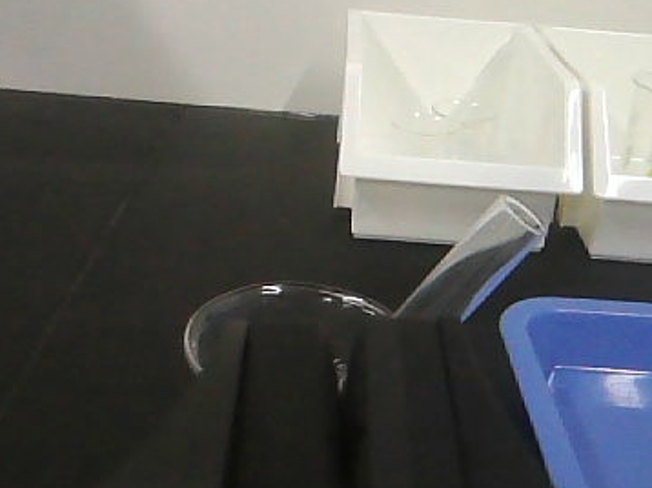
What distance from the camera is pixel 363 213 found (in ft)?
1.923

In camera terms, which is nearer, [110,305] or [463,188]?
[110,305]

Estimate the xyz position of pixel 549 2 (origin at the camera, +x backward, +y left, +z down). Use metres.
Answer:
(-0.785, -0.201, -0.216)

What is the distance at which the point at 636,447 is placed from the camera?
42.1cm

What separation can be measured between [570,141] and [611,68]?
0.214 meters

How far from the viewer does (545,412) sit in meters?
0.386

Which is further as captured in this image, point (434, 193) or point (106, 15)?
point (106, 15)

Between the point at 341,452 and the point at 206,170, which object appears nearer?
the point at 341,452

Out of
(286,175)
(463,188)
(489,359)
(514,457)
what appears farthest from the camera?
(286,175)

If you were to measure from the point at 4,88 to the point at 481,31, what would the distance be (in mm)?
445

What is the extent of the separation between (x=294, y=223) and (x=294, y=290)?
0.242 m

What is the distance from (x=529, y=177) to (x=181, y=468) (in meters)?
0.493

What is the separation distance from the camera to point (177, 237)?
0.582 m

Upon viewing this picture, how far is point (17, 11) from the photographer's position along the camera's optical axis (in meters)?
0.807

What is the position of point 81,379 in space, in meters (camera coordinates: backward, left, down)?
(-0.442, 0.117, 0.065)

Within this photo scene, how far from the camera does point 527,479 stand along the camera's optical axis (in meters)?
0.084

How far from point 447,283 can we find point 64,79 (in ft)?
2.025

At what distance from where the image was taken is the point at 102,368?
45.1 centimetres

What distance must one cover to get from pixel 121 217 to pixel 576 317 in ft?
1.001

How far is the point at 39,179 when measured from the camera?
0.652m

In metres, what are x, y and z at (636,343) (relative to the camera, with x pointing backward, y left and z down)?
(-0.470, -0.161, 0.051)

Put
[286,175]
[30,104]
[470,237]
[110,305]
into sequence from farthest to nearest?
[30,104] → [286,175] → [110,305] → [470,237]

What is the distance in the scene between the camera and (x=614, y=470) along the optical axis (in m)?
0.403
